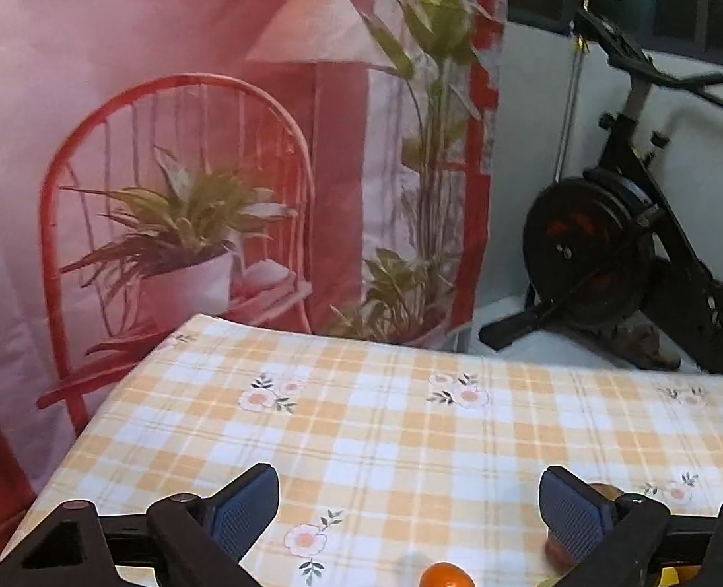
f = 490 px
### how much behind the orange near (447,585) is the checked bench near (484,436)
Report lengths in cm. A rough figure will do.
17 centimeters

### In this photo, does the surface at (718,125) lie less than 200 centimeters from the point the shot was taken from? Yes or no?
yes

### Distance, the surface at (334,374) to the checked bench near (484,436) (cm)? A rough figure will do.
17 centimeters

